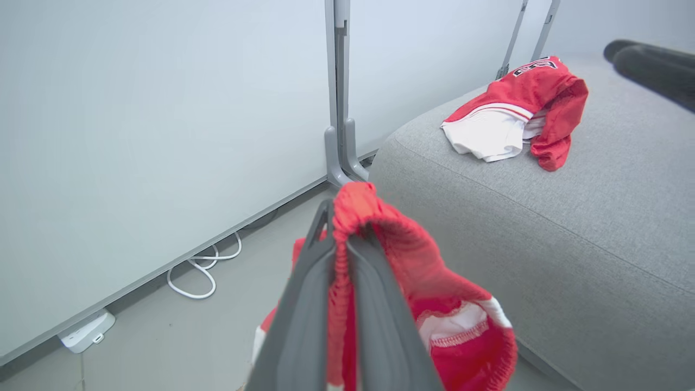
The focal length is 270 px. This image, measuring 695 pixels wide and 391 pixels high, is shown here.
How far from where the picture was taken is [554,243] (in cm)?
33.9

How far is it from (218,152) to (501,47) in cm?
134.0

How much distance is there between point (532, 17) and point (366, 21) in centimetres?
101.5

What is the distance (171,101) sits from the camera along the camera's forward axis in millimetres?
468

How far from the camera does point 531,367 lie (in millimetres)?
487

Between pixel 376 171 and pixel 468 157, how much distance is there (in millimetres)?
190

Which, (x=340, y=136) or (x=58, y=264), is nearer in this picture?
(x=58, y=264)

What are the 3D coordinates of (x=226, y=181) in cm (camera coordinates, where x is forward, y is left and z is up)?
(61.9, 28.4, 1.3)

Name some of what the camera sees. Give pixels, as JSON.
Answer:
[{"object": "shorts", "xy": [434, 282]}]

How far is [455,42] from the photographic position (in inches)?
38.27

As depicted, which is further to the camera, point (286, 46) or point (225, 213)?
point (225, 213)

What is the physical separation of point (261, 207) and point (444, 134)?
0.506m

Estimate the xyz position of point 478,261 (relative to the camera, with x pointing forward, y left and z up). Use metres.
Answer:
(0.427, -0.211, -0.122)

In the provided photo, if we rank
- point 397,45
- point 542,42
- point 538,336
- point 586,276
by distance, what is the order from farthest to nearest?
point 542,42, point 397,45, point 538,336, point 586,276

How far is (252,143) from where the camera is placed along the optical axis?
0.619m

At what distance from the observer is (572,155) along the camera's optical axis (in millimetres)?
406

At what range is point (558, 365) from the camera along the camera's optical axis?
382 mm

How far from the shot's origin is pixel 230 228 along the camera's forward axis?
0.688 metres
